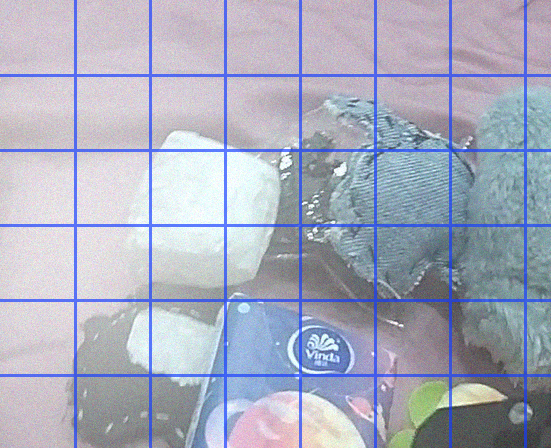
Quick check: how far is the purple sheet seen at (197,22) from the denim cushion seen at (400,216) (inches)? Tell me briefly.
approx 8.7 inches

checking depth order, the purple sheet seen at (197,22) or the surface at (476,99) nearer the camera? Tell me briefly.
The surface at (476,99), I think.

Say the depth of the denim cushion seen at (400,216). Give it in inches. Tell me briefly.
6.9 inches.

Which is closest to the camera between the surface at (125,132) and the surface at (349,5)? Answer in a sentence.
It looks like the surface at (125,132) is nearer.

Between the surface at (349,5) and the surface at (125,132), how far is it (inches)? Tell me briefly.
8.1 inches or so.

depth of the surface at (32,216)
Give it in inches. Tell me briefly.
Around 8.9 inches.

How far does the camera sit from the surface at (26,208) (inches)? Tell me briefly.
Looks like 9.0 inches.

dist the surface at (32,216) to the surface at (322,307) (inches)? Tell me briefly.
About 4.5 inches, straight-line.

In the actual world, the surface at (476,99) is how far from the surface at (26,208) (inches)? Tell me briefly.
Best guess: 8.2 inches.

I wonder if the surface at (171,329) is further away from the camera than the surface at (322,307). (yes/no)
no

